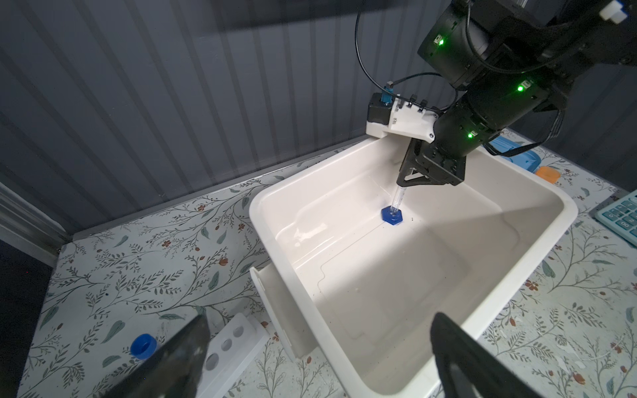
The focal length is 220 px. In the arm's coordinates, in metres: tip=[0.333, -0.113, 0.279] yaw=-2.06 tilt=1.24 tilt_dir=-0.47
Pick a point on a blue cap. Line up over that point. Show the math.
Blue cap: pixel (144, 344)
Spot straight below the gripper: (328, 396)
Error right in the picture: about -0.145 m
Error up in the picture: about 0.020 m
Picture right, in the arm's axes = (cos(yaw), sin(yaw)) = (cos(-2.06), sin(-2.06)) = (-0.470, -0.883)
Picture up, in the arm's axes = (-sin(yaw), cos(yaw)) = (0.883, -0.470)
Move = error right * picture right + error up * picture up = -0.145 * (-0.470, -0.883) + 0.020 * (0.883, -0.470) = (0.086, 0.119) m
New position = tip + move = (0.333, -0.113) + (0.086, 0.119) = (0.419, 0.006) m
Length of the move = sqrt(0.086^2 + 0.119^2) = 0.147 m
Lined up to begin with (within 0.02 m)? 0.147 >= 0.02, so no
